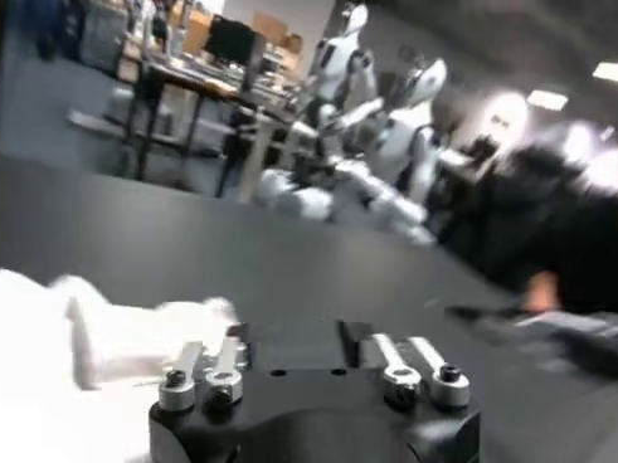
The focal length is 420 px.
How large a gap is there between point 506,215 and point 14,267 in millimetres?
2480

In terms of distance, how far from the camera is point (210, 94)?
199.8 centimetres

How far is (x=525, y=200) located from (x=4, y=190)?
2.42 metres

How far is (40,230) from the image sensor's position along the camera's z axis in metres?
0.38

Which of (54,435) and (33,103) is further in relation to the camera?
(33,103)

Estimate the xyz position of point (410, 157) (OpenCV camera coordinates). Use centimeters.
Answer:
(46.6, -33.9, 194.1)

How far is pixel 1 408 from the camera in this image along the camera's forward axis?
0.22m

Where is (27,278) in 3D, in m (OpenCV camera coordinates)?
(-0.228, 0.038, 0.318)

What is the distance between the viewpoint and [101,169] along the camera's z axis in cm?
254.2

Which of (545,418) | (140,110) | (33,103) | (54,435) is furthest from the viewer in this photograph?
(140,110)

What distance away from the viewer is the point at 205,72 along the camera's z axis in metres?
2.40

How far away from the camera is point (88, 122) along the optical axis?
3229 mm

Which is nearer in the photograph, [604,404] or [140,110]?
[604,404]

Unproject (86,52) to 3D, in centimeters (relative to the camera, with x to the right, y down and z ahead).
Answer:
(-289.5, -232.4, 516.5)

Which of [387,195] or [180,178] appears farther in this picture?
[180,178]

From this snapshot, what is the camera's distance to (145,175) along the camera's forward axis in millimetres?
2677

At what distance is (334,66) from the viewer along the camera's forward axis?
2728 millimetres

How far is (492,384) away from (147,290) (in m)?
0.39

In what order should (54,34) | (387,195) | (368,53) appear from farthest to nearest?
1. (54,34)
2. (368,53)
3. (387,195)

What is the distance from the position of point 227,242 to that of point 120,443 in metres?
0.31

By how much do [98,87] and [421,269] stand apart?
4760mm

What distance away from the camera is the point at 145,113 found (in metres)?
3.51

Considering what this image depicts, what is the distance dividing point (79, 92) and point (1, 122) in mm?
1581
